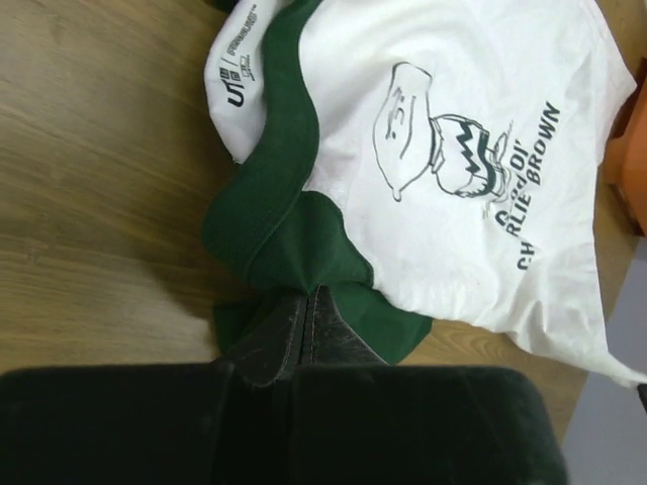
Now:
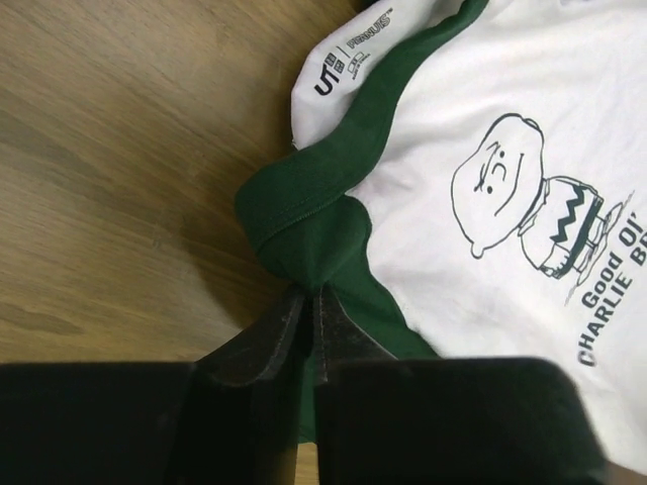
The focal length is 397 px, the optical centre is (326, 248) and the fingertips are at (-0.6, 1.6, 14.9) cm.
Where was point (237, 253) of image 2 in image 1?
[128, 253]
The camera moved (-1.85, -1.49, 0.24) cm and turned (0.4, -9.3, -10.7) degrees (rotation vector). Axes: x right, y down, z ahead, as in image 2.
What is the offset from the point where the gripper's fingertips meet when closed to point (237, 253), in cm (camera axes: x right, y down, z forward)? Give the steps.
Same point in image 1: (128, 253)
Lens distortion: small
With the camera's turn undone = (128, 253) rotated by (-0.4, 9.3, 10.7) degrees = (205, 227)
Shift in x = 205 - 237 = -32 px
Pixels from centre = 205 - 326 = -121 px
Depth = (focal length * move right - pixels from centre * move ahead) / shift = (397 * (-1.85) - (-121) * 0.24) / (-32) = (-734.45 - (-29.04)) / (-32) = -705.41 / (-32) = 22.0 cm
Right of the camera = (x - centre x) * depth / focal length = (237 - 326) * 22.0 / 397 = -4.9 cm
Down from the camera = (y - centre y) * depth / focal length = (253 - 248) * 22.0 / 397 = 0.3 cm
From the fingertips = (right, down, depth) - fingertips = (-4.9, 0.3, 22.0) - (-0.6, 1.6, 14.9) = (-4.3, -1.3, 7.1) cm
Between the fingers? no
